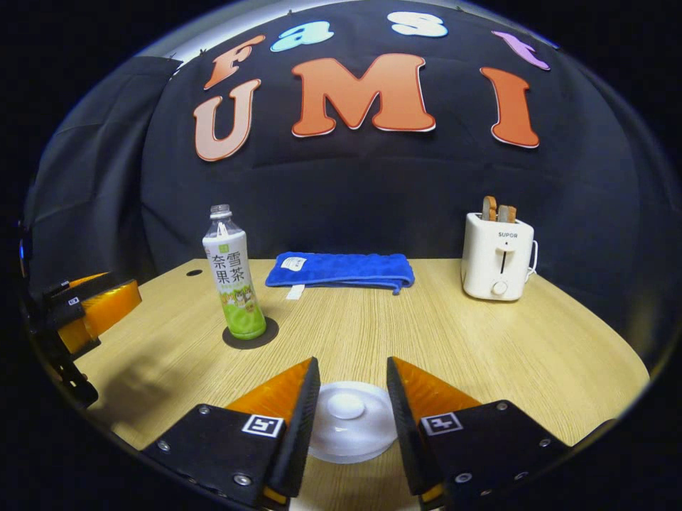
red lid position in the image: Not visible.
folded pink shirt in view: No.
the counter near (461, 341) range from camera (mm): 269
